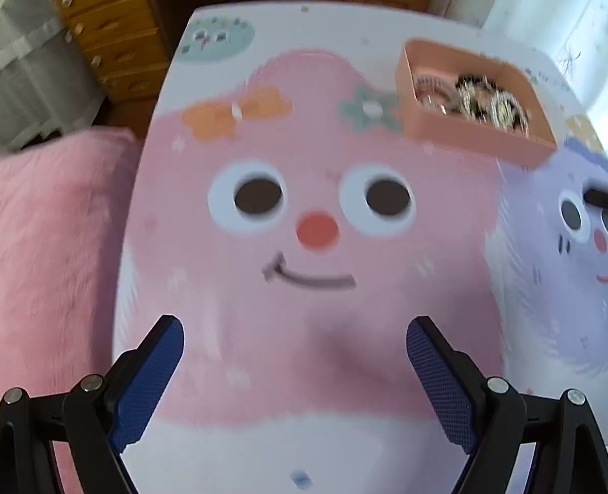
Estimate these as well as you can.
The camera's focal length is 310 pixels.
Point (51, 312) further away than point (176, 43)? True or false?
false
From the camera, how far is point (364, 49)? Reply in plain English.
Looks like 33.1 centimetres.
distance camera point (86, 148)
Reply in plain English.
Approximately 43.5 centimetres.
camera to point (447, 320) distance pls
Reply in plain English.
The depth is 23.2 centimetres.
I need the actual distance from point (364, 49) to point (86, 148), not the on-screen one. Reply in plain English.
It's about 48.4 centimetres.
Relative to the camera, is point (114, 405) farther off than point (476, 23)? True or false?
false
